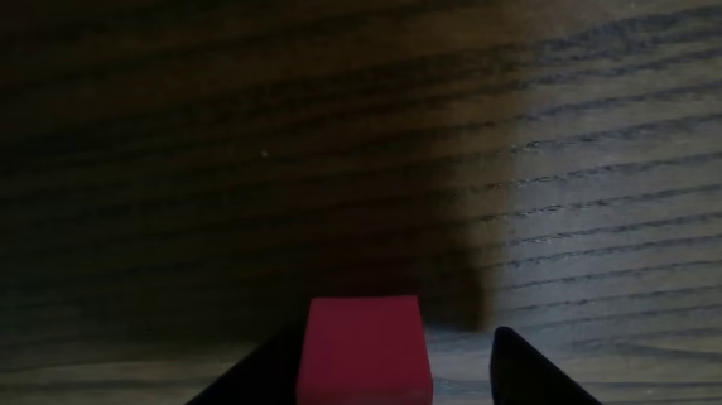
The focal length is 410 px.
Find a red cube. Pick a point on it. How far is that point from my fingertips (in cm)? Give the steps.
Where the fingertips would meet: pixel (392, 350), depth: about 9.6 cm
Red cube: pixel (365, 386), depth: about 7.5 cm
Ahead = object depth - fingertip depth = 7.5 - 9.6 = -2.1 cm
Right of the fingertips: about -0.5 cm
Down from the fingertips: about -0.1 cm
Straight-line distance = sqrt(ahead^2 + right^2 + down^2) = sqrt((-2.1)^2 + (-0.5)^2 + (-0.1)^2) = 2.2 cm
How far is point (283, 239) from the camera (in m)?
0.090
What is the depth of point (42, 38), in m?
0.071
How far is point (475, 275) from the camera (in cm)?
9.6
